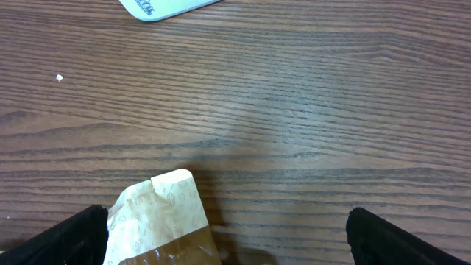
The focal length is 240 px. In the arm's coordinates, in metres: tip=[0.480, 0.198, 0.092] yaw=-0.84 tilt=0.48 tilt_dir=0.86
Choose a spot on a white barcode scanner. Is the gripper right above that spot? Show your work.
White barcode scanner: pixel (149, 10)
Going straight down, the gripper lands at: (241, 181)
Gap right in the image ~ -0.073 m
Gap up in the image ~ 0.137 m
Image right, in the arm's axes = (cos(yaw), sin(yaw)) = (cos(-0.84), sin(-0.84)) = (0.667, -0.745)
Image up, in the arm's axes = (-sin(yaw), cos(yaw)) = (0.745, 0.667)
Move = gap right * image right + gap up * image up = -0.073 * (0.667, -0.745) + 0.137 * (0.745, 0.667) = (0.053, 0.146) m
Target = tip + move = (0.480, 0.198) + (0.053, 0.146) = (0.533, 0.344) m
Distance to move = sqrt(0.053**2 + 0.146**2) = 0.155 m
Lined up (within 0.02 m)? 0.155 >= 0.02, so no
